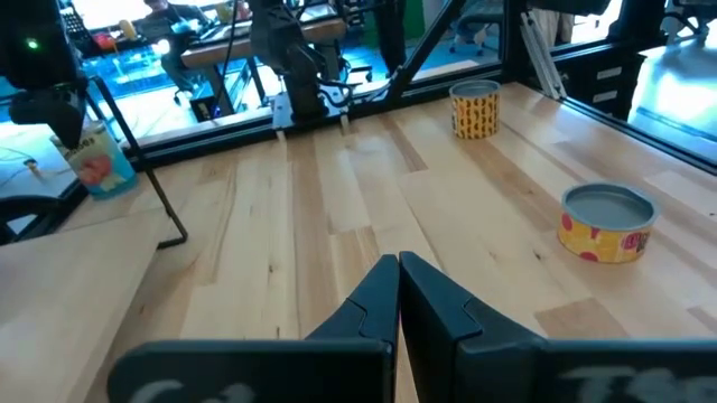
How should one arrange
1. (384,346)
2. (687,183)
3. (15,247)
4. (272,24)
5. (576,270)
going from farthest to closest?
(272,24)
(15,247)
(687,183)
(576,270)
(384,346)

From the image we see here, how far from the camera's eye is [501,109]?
21.34 inches

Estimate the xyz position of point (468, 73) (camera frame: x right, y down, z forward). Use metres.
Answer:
(0.189, -0.234, 0.642)

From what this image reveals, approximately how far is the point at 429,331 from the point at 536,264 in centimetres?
24.8

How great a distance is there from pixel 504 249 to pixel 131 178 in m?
0.525

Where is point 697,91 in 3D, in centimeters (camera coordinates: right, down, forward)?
(202.7, -68.9, 217.5)

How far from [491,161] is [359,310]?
39.2cm

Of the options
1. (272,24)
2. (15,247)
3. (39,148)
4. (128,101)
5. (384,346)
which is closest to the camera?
(384,346)

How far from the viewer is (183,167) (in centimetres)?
57.1

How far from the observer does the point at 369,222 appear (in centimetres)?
36.9

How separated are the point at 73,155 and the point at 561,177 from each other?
1.980 feet

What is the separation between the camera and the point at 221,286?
330 millimetres

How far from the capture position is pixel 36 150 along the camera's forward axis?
3253mm

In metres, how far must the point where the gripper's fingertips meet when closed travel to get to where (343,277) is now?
0.209

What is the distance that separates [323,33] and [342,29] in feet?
0.291

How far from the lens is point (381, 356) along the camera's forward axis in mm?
35

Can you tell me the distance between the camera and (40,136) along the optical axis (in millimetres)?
3516

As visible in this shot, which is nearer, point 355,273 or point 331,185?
point 355,273

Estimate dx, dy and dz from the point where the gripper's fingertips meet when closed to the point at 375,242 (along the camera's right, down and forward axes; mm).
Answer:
(3, 16, 233)

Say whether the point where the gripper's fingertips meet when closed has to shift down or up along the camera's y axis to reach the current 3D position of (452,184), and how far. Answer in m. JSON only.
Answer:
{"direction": "up", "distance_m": 0.042}

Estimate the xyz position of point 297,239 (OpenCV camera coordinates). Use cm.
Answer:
(-6.6, 3.4, 36.9)

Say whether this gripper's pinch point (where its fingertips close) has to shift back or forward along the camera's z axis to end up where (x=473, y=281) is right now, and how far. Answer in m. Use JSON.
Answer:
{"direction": "forward", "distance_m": 0.174}

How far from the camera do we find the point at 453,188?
39.2 centimetres

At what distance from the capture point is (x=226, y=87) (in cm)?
178.8

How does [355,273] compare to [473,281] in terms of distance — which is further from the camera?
[355,273]

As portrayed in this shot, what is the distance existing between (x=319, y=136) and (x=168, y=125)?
3.152 meters

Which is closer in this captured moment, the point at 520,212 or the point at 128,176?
the point at 520,212
